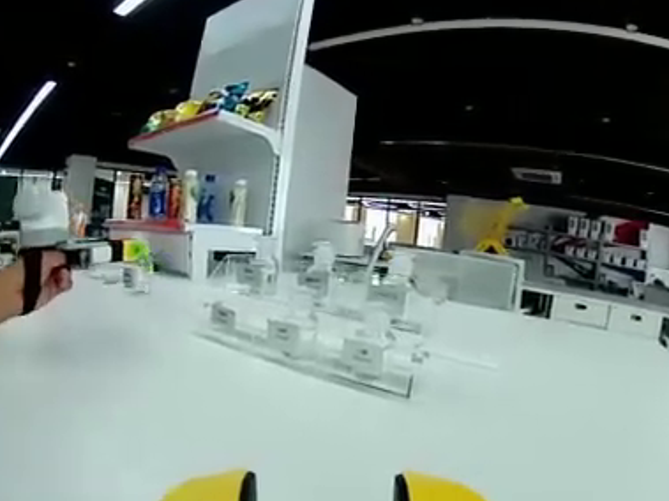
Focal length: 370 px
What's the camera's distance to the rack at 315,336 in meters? 0.45 m.
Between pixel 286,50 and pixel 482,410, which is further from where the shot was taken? Pixel 286,50.
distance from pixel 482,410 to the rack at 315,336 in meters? 0.22 m.
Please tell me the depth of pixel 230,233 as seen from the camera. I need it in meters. 1.18 m.
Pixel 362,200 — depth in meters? 5.80 m.
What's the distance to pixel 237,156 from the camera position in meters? 1.41 m.
